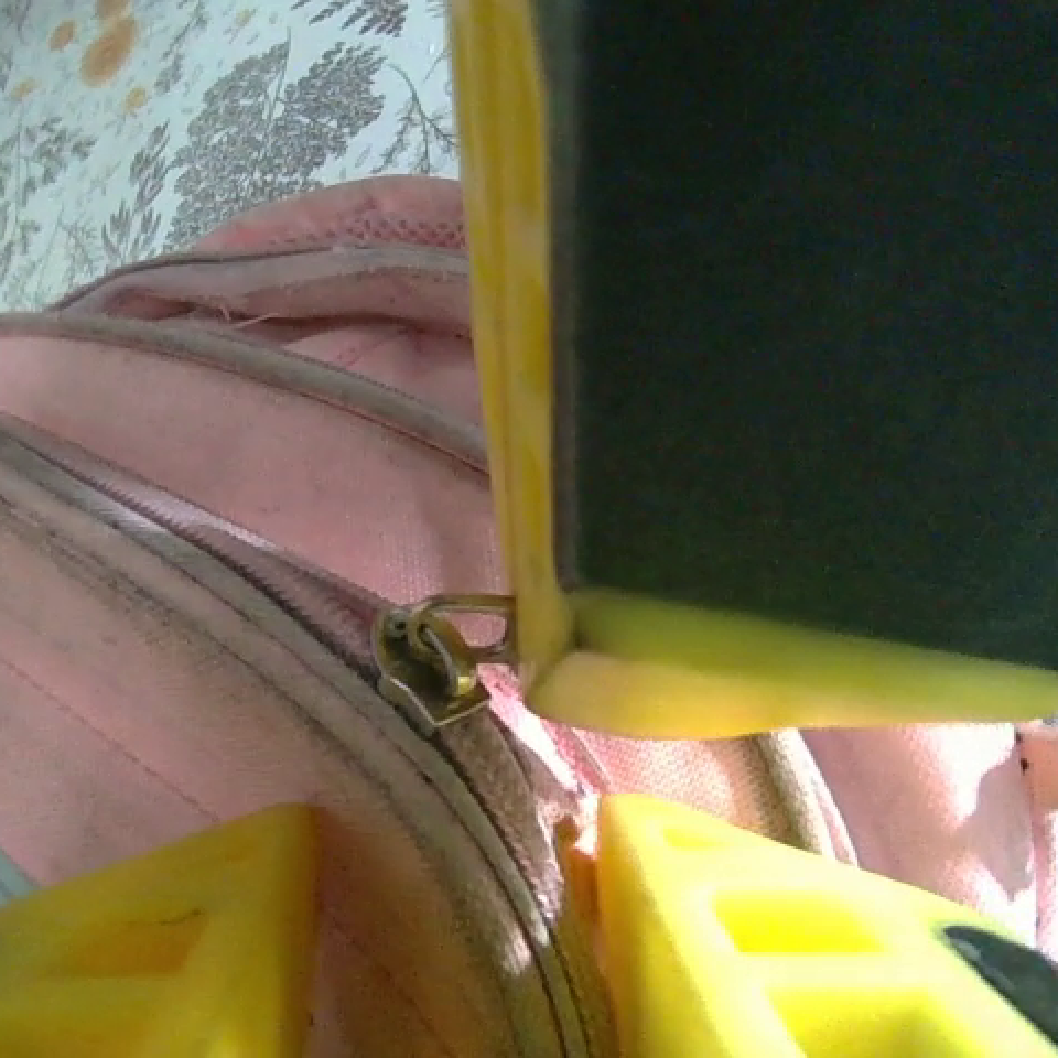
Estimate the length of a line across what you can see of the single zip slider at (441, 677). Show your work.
True size ≈ 1.3 cm
Edges: (441, 596), (441, 726)
Apparent size = 726 - 596 = 130 px
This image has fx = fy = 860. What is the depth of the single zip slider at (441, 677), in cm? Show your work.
Depth = focal length * true size / apparent size = 860 * 1.3 / 130 = 8.6 cm
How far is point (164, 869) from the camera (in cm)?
7.6
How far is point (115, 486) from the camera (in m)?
0.109
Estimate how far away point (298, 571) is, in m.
0.094
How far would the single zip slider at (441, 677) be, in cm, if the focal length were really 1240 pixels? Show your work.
Depth = focal length * true size / apparent size = 1240 * 1.3 / 130 = 12.4 cm
